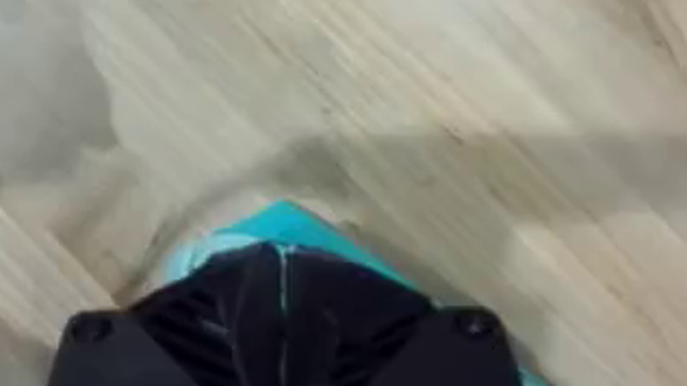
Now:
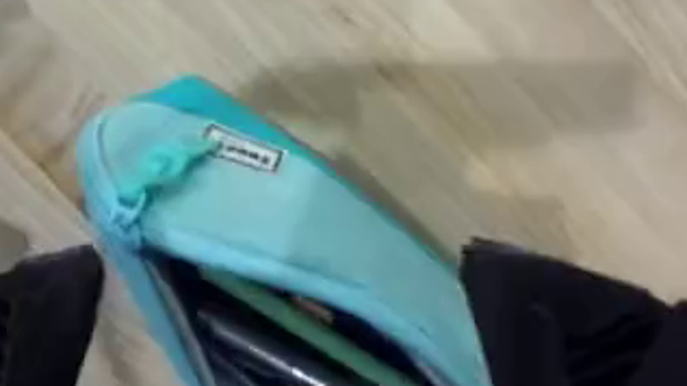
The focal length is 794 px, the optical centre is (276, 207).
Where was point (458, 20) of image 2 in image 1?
[579, 139]
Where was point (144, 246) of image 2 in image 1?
out of view
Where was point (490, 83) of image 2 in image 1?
[619, 208]
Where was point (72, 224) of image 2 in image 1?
hidden
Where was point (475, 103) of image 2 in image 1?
[602, 229]
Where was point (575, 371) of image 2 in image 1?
on the gripper
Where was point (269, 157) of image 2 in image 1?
hidden
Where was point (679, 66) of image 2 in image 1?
out of view
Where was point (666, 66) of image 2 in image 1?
out of view
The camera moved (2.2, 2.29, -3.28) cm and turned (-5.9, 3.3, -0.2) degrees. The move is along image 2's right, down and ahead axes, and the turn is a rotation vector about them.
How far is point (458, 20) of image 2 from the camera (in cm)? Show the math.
Same point in image 1: (579, 139)
Lens distortion: small
Without the rotation = (579, 139) rotated by (5.9, -3.3, 0.2) degrees = (532, 59)
Disparity in x = 532 - 458 = 74 px
Pixels from centre = 532 - 276 = 256 px
Depth = (focal length × move right - pixels from centre × move ahead) / disparity = (794 × 2.2 - 256 × (-3.28)) / 74 = (1746.8 - (-839.68)) / 74 = 2586.48 / 74 = 35.0 cm
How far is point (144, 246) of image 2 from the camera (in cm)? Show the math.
Same point in image 1: out of view, so can't triangulate
Estimated depth ≈ 26.3 cm
